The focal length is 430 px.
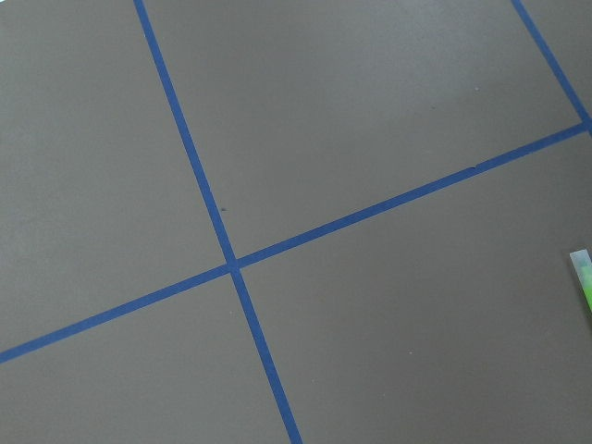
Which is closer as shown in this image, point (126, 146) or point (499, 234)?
point (499, 234)

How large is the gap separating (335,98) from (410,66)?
0.301ft

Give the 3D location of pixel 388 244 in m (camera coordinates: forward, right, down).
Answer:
(0.434, 0.093, 0.021)

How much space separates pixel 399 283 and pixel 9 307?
0.392m

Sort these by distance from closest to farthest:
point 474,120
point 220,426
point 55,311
point 220,426
point 55,311
point 474,120

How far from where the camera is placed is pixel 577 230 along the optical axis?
431mm

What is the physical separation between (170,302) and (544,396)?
0.367 m

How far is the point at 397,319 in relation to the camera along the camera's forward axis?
418 mm

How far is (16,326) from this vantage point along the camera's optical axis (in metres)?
0.427

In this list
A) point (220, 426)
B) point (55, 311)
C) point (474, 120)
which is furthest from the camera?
point (474, 120)

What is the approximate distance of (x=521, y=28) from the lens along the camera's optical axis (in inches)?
18.95

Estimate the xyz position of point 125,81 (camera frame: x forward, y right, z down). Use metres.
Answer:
(0.481, -0.191, -0.159)

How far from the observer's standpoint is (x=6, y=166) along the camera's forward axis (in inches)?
18.24

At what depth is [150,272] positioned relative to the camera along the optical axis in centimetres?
43.5

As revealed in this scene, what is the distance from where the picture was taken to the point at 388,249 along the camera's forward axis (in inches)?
17.03

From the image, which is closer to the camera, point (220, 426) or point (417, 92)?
point (220, 426)

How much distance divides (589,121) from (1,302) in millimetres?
640

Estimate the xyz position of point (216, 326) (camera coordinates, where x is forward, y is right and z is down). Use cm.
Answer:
(42.2, -7.8, 10.1)

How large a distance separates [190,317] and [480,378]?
284 millimetres

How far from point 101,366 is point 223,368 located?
119 millimetres

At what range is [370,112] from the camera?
0.465 m

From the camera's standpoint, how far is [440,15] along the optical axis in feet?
1.600

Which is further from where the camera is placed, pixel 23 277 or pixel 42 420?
pixel 23 277
